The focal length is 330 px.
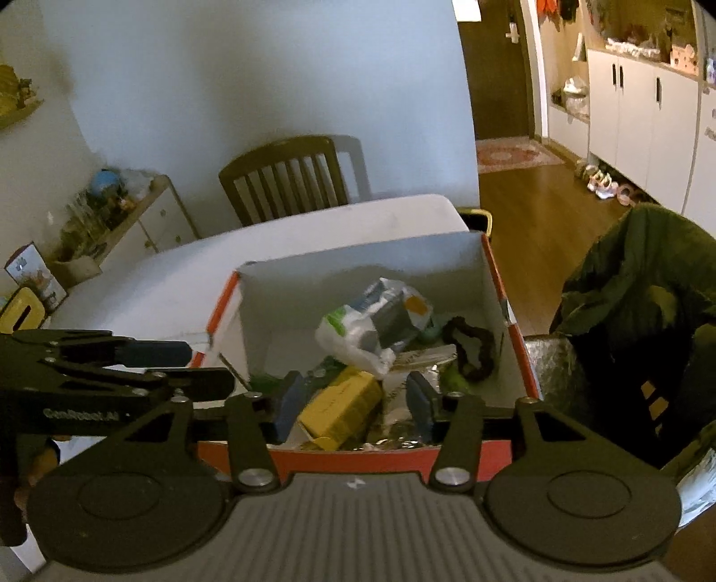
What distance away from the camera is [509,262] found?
4.925 ft

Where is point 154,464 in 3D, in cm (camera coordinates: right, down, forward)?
(-3.9, 3.2, 5.1)

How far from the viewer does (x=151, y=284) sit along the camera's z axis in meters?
0.634

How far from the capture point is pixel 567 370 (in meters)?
0.583

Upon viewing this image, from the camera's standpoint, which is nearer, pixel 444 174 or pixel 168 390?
pixel 168 390

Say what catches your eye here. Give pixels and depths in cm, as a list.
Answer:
- black scrunchie (469, 350): 32.8 cm
- yellow carton (340, 402): 26.9 cm
- cardboard box (358, 278): 36.4 cm
- dark green jacket (636, 287): 44.5 cm
- white plastic bag (372, 327): 30.6 cm
- wooden chair (286, 179): 120.2 cm

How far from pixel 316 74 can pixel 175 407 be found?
124.3 cm

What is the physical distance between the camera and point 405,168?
1.262 meters

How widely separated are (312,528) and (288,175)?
4.197 feet

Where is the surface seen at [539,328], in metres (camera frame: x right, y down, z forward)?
(0.735, 0.114, 1.194)

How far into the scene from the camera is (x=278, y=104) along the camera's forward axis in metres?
1.071

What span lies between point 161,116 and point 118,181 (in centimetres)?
34.4

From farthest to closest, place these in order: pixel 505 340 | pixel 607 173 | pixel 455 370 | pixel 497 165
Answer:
1. pixel 497 165
2. pixel 607 173
3. pixel 455 370
4. pixel 505 340

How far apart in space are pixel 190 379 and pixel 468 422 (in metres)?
0.137

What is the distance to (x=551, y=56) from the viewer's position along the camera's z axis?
1811 mm

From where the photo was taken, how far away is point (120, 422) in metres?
0.110

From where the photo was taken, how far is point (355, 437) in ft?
0.907

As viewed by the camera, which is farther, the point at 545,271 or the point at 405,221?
the point at 545,271
